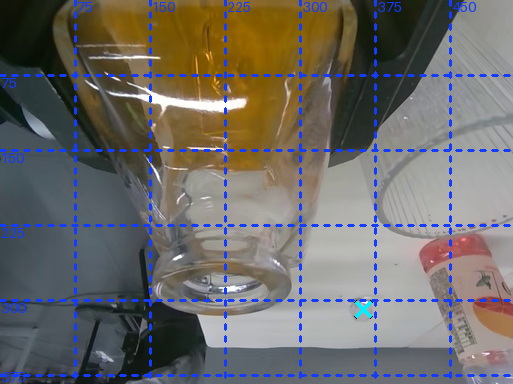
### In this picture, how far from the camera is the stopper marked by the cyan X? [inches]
17.4 in

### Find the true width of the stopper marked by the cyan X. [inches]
1.2 in

